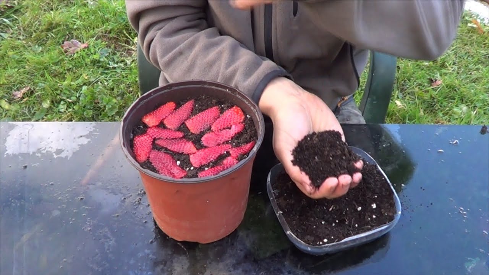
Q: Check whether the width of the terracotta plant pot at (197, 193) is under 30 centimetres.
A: yes
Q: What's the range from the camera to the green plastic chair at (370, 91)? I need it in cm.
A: approximately 130.8 centimetres
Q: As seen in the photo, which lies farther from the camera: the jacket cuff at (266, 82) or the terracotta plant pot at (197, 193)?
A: the jacket cuff
